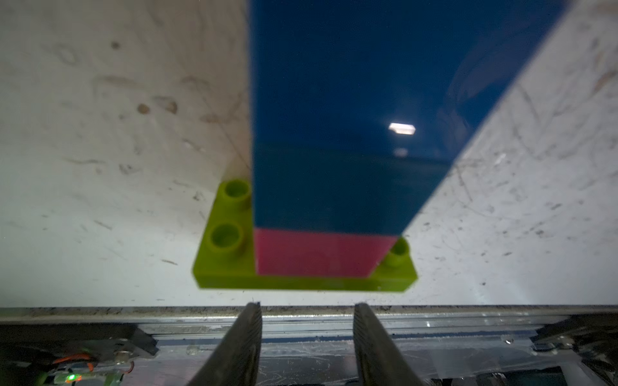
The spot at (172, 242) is 0.0 centimetres above the table.
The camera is 5.7 centimetres above the table.
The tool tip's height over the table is 2.6 centimetres.
